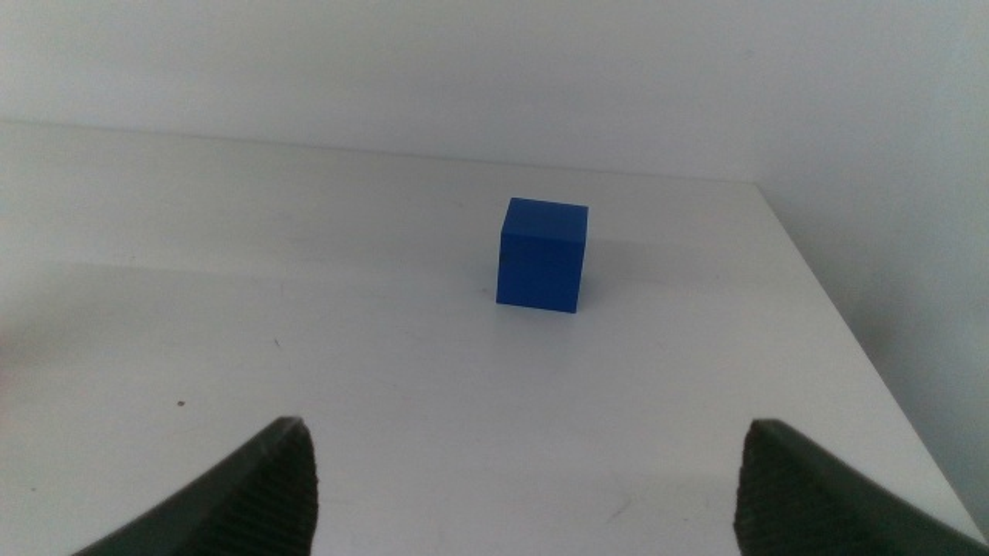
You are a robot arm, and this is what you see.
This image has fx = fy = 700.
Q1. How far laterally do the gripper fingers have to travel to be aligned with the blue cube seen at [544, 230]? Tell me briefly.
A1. Approximately 22 millimeters right.

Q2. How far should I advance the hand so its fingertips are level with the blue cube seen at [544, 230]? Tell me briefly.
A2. Close to 306 millimeters.

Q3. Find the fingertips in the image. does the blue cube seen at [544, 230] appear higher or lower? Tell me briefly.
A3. The blue cube seen at [544, 230] is higher in the image.

